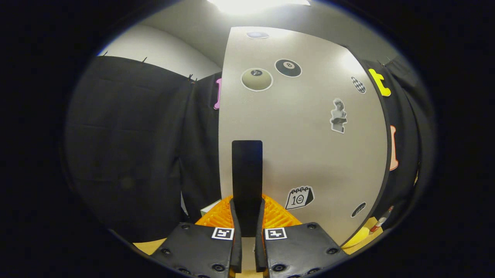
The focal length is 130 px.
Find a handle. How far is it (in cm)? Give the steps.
Pixel: (247, 173)
Edge pixels: (232, 188), (262, 188)
Size in pixels = 262 - 232 = 30 px
Real size ≈ 3.3 cm
Depth = focal length × real size / size in pixels = 130 × 3.3 / 30 = 14.3 cm
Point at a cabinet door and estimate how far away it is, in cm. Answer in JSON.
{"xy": [305, 147], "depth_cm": 17.7}
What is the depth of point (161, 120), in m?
0.758
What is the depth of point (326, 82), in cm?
17.8
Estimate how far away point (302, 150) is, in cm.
17.7
